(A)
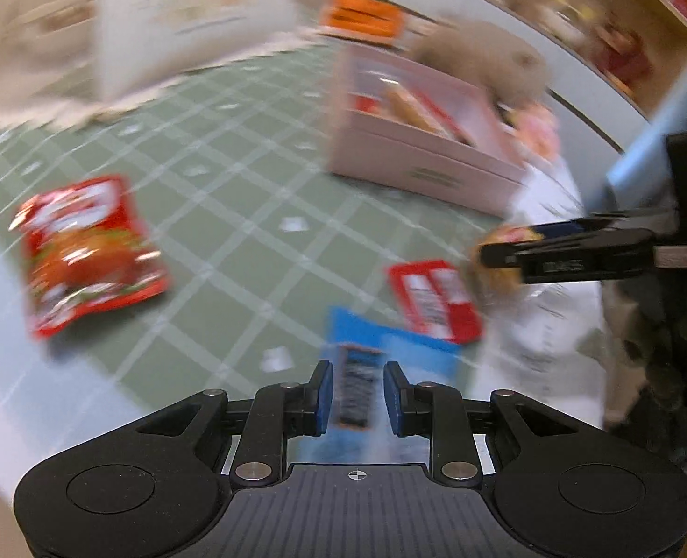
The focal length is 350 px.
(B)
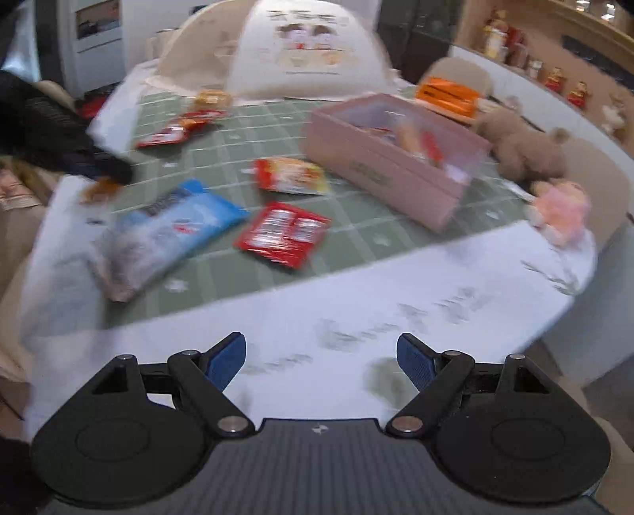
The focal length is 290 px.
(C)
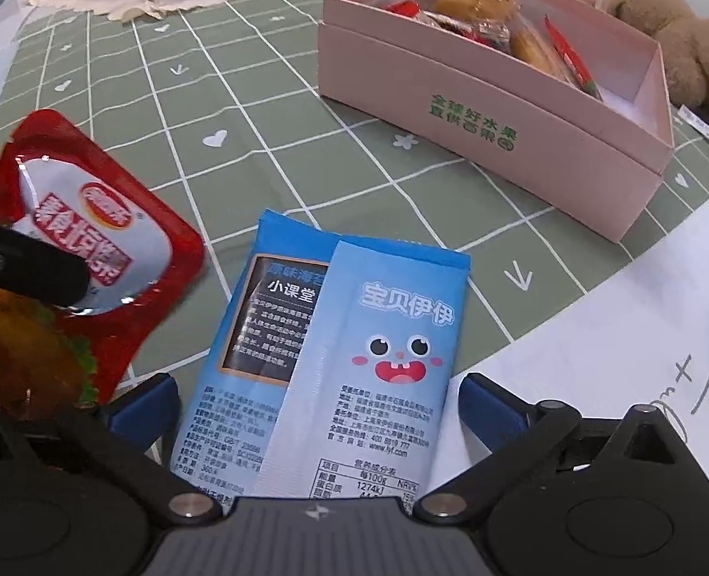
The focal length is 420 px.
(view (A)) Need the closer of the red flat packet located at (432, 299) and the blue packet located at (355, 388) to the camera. blue packet
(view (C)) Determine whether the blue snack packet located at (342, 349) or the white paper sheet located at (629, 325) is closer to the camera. blue snack packet
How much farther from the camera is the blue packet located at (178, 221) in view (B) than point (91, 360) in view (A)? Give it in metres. 0.104
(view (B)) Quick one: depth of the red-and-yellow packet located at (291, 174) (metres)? 0.329
